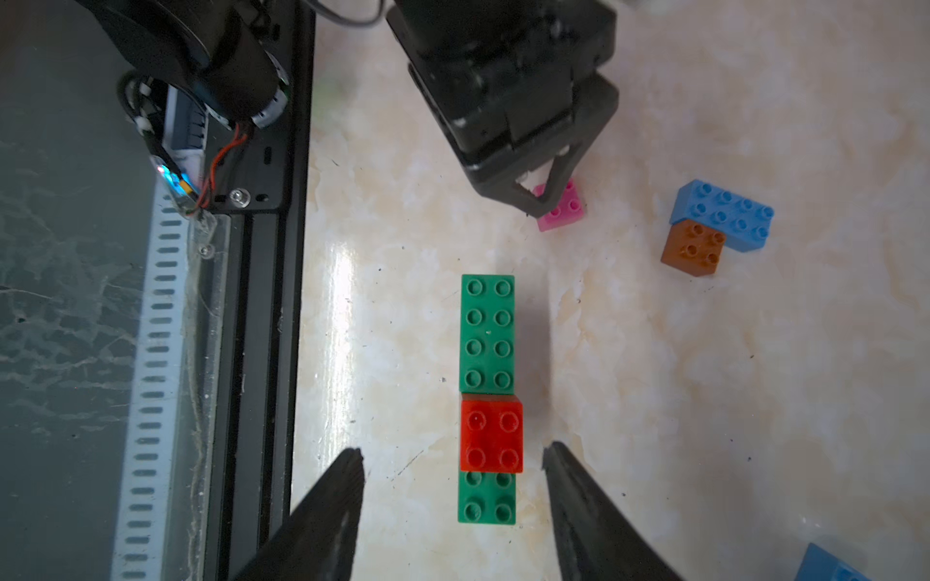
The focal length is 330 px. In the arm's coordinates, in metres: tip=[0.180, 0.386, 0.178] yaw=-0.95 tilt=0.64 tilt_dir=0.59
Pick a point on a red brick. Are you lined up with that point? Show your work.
Red brick: at (491, 435)
Going straight down, the gripper lands at: (453, 391)
Error right in the picture ≈ 0.019 m
Error up in the picture ≈ -0.008 m
Picture right, in the arm's axes = (cos(yaw), sin(yaw)) = (cos(-0.95), sin(-0.95)) = (0.582, -0.813)
Picture up, in the arm's axes = (-sin(yaw), cos(yaw)) = (0.813, 0.582)
Move = error right × picture right + error up × picture up = 0.019 × (0.582, -0.813) + (-0.008) × (0.813, 0.582) = (0.005, -0.020) m
Goal = tip + move = (0.180, 0.386) + (0.005, -0.020) = (0.185, 0.366) m
Distance to move = √(0.005² + (-0.020)²) = 0.021 m
Lined up (within 0.02 m)? 0.021 ≥ 0.02, so no
